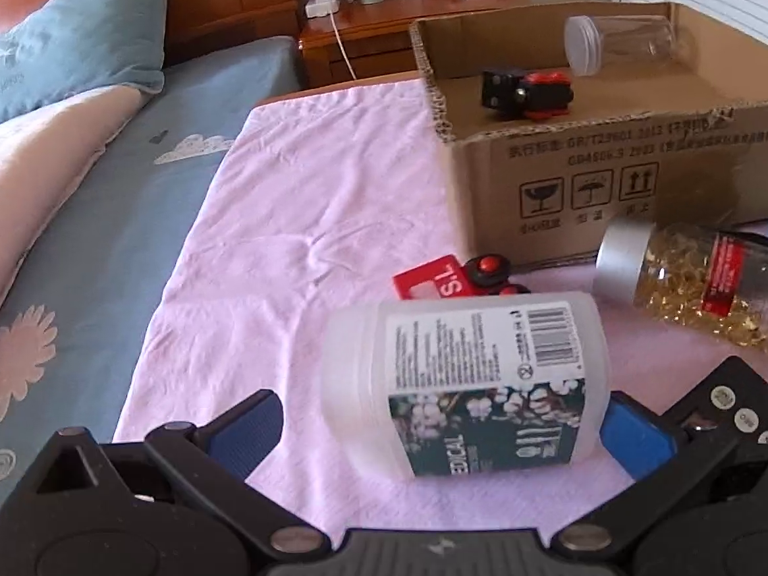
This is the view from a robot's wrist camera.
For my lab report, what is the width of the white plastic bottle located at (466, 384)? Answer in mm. Around 78 millimeters across.
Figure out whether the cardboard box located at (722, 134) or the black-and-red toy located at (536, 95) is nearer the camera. It's the cardboard box.
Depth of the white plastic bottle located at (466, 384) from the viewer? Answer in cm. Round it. Around 13 centimeters.
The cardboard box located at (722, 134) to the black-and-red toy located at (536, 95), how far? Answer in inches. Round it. Somewhere around 5 inches.
